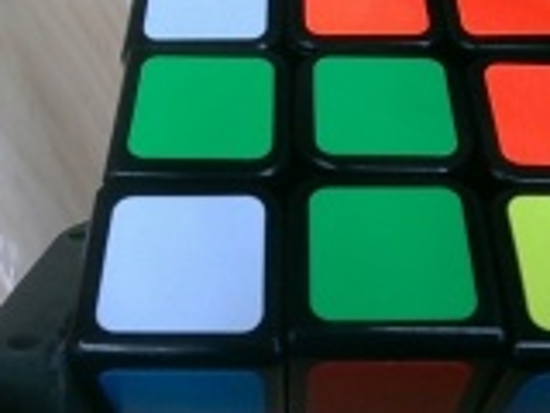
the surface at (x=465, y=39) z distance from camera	8.9 cm
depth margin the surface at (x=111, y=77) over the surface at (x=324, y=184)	17.4 cm
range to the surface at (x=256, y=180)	7.9 cm
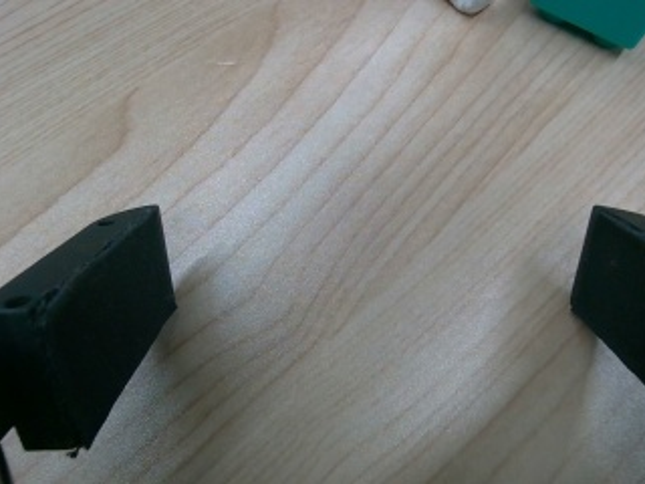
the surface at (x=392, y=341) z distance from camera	9.3 cm
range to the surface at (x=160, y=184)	10.9 cm
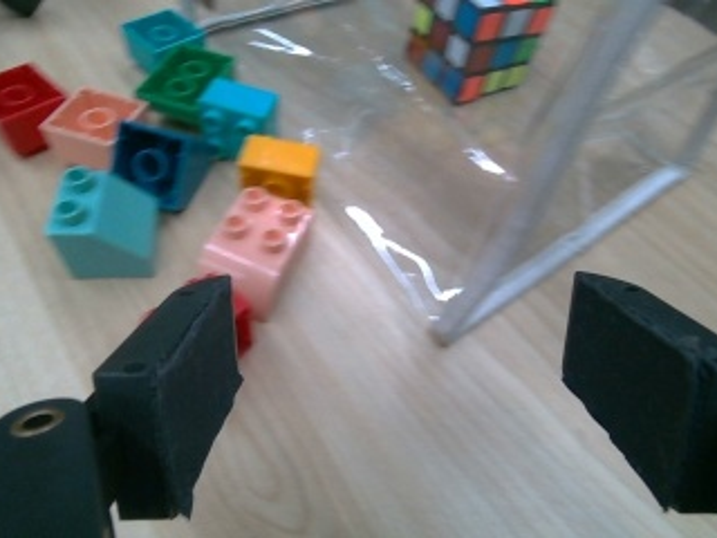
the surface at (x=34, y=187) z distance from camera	21.7 cm
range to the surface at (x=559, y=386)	19.7 cm
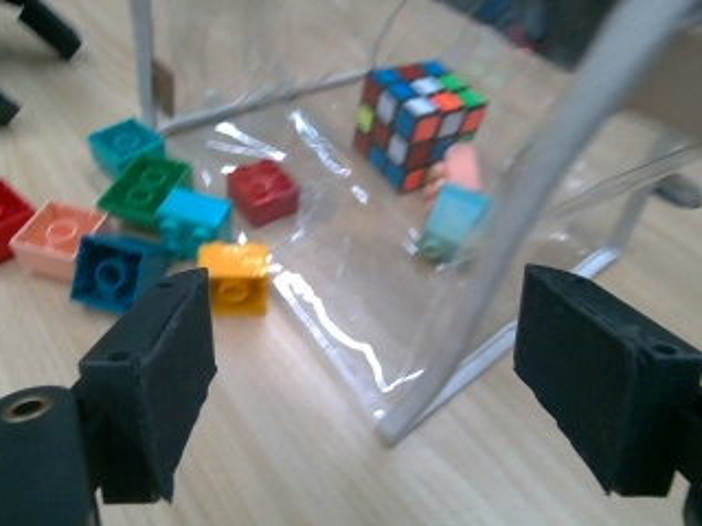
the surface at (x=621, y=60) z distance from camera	8.7 cm
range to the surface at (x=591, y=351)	7.9 cm
